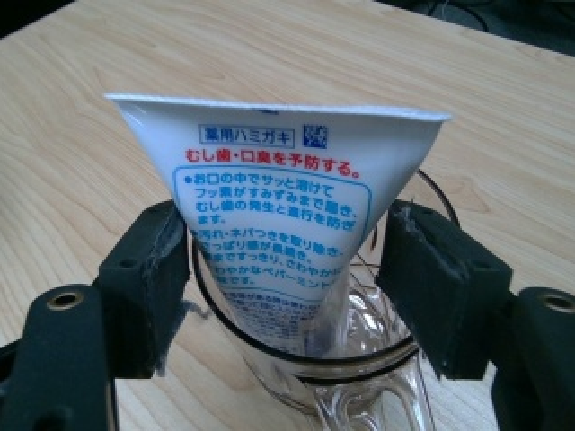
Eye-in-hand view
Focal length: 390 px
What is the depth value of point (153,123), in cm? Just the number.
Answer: 6.3
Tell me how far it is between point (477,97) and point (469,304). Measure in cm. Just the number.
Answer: 26.6
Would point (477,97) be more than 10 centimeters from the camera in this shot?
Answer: yes
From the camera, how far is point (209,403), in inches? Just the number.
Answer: 7.2
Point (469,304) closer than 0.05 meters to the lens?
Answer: no
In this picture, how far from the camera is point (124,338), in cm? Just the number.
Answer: 7.2
